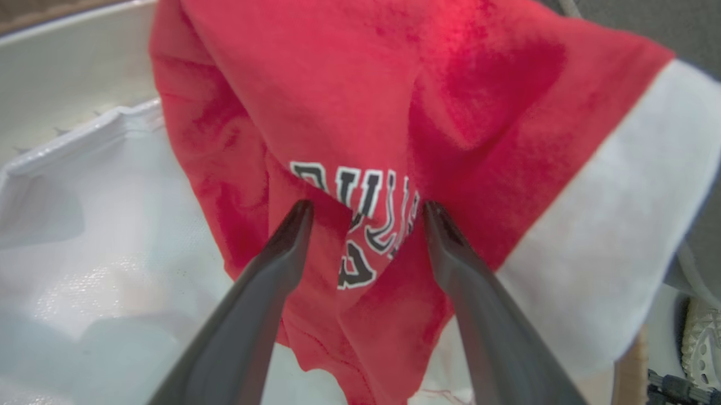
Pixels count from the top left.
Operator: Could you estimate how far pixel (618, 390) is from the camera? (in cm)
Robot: Around 11.0 cm.
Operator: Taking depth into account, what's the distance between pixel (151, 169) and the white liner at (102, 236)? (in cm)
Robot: Around 4.1 cm, point to point.
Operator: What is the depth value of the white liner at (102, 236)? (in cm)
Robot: 12.3 cm.
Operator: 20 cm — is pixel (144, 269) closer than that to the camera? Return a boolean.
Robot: true
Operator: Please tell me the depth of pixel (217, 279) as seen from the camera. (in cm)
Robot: Estimated at 15.3 cm.
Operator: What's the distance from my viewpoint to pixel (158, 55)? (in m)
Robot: About 0.081 m.
